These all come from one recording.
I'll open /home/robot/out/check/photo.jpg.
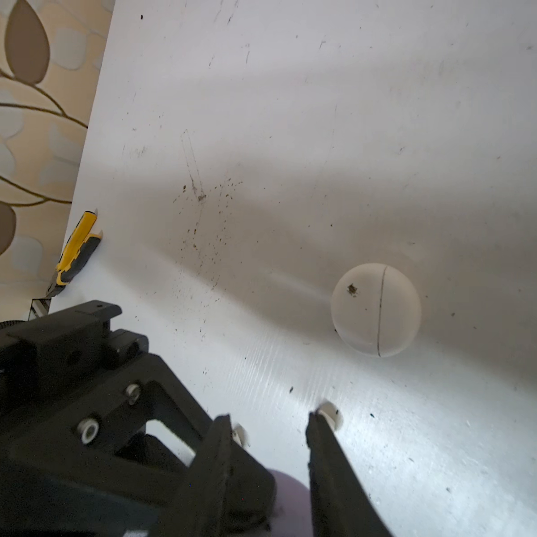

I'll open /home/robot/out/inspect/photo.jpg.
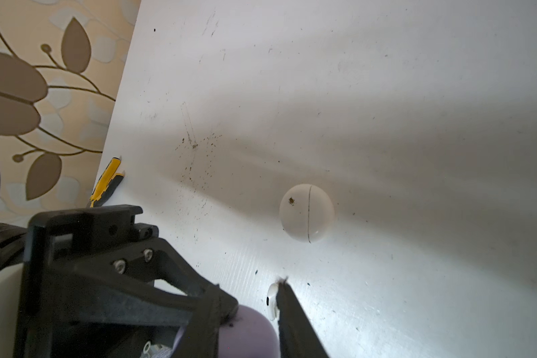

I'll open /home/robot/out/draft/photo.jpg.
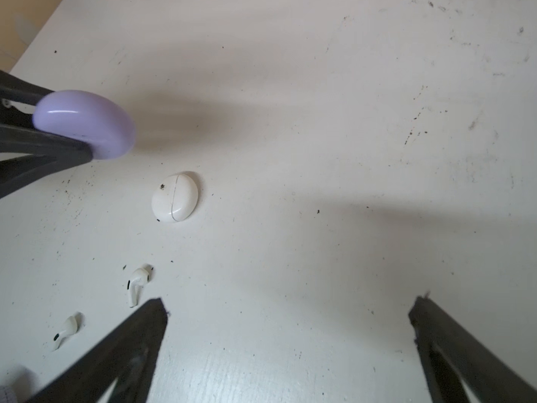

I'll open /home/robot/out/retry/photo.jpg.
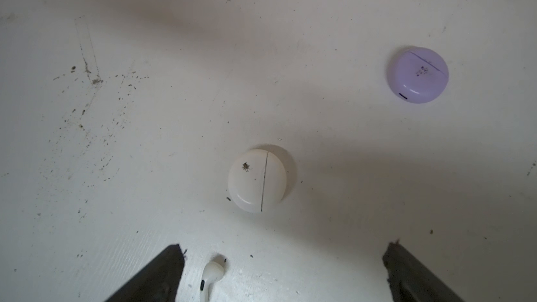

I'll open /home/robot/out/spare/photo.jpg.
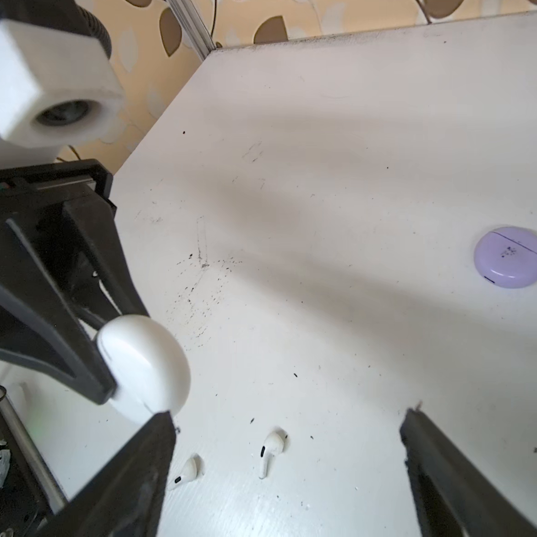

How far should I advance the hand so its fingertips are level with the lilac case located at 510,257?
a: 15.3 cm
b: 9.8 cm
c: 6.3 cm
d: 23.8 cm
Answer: a
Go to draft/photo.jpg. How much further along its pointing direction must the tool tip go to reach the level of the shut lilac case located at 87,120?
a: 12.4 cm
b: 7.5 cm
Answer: b
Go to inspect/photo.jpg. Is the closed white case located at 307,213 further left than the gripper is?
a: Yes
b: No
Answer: b
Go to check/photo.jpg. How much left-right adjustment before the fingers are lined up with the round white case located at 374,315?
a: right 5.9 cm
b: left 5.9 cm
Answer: a
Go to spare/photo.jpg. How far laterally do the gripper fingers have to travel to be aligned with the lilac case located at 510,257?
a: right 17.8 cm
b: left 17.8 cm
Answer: a
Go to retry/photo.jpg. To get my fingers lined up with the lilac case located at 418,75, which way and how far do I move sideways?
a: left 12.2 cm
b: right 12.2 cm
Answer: b
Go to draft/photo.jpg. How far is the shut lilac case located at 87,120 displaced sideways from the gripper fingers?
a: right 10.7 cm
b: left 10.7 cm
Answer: b
